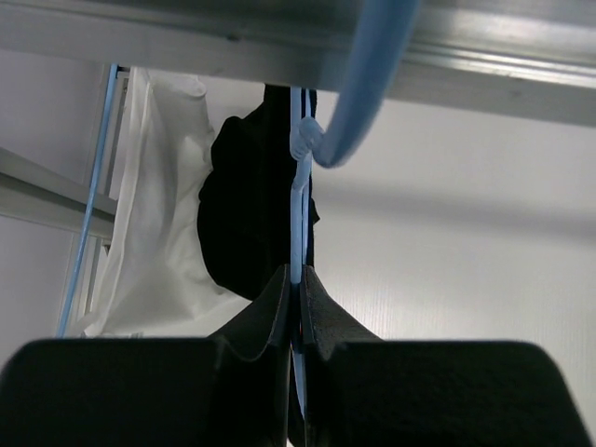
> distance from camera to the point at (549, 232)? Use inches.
Roughly 21.1 in.
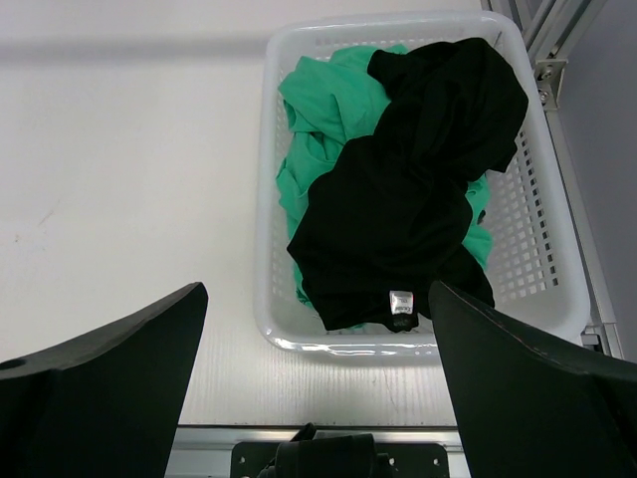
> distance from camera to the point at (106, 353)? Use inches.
Roughly 3.2 in.
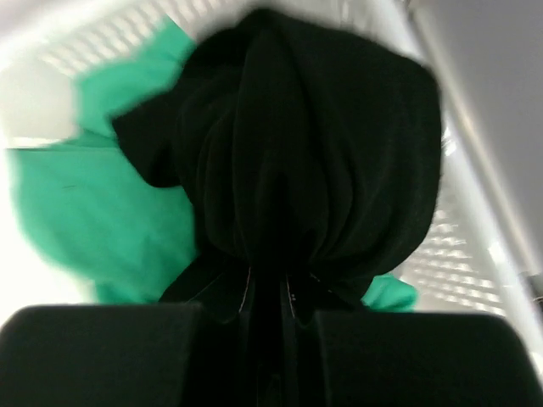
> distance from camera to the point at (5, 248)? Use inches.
Roughly 11.8 in.
